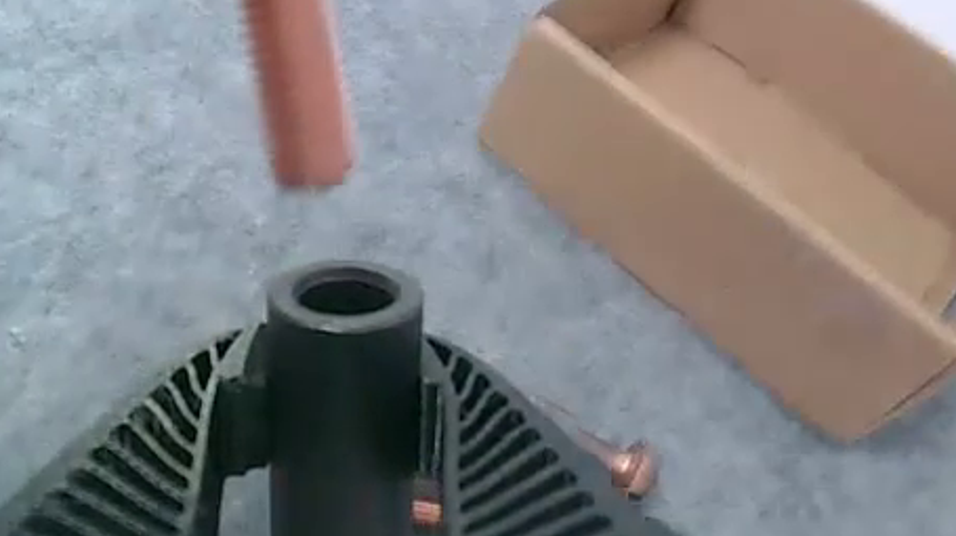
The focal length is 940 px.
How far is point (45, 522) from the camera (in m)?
0.09
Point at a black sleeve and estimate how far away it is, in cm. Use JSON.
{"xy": [339, 406], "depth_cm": 11.6}
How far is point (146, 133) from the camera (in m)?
0.35
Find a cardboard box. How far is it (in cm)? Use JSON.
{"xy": [692, 228], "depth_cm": 34.8}
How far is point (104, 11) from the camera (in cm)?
39.2
